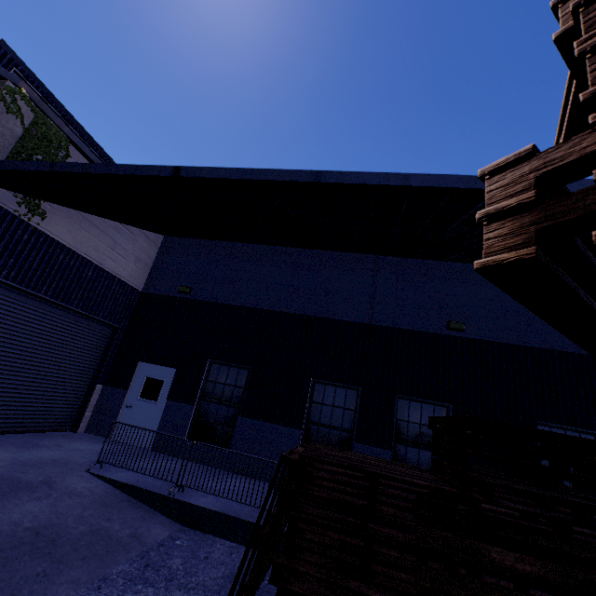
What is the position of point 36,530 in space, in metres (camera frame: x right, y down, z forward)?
(-3.64, 3.23, 4.15)

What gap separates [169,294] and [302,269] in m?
5.03

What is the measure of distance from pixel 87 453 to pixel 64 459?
89cm

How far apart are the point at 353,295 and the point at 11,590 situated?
8.96 metres

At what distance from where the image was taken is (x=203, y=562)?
456 cm

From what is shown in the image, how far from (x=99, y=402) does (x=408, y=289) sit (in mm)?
10943

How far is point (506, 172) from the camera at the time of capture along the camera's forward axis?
3.39 feet

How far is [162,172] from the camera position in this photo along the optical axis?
4.71m

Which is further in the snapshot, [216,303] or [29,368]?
[216,303]

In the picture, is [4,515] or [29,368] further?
[29,368]

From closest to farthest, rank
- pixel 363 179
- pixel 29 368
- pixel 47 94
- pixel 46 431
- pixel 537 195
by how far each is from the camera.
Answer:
1. pixel 537 195
2. pixel 363 179
3. pixel 29 368
4. pixel 46 431
5. pixel 47 94

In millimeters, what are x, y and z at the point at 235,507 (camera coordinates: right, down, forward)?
(-1255, 4192, 5949)

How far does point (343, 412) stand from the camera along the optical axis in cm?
881

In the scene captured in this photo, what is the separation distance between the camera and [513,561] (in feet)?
9.82

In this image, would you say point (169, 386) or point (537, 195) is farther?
point (169, 386)

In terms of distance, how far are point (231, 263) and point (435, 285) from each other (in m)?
7.18

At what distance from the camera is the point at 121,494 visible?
588 cm

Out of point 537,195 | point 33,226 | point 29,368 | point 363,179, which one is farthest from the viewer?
point 29,368

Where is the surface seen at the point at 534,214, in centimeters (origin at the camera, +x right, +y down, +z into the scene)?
(72, -26, 91)

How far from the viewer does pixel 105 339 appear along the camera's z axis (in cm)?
1028

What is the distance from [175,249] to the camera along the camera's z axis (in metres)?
11.9

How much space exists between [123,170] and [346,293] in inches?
280

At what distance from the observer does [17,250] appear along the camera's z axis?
722 centimetres
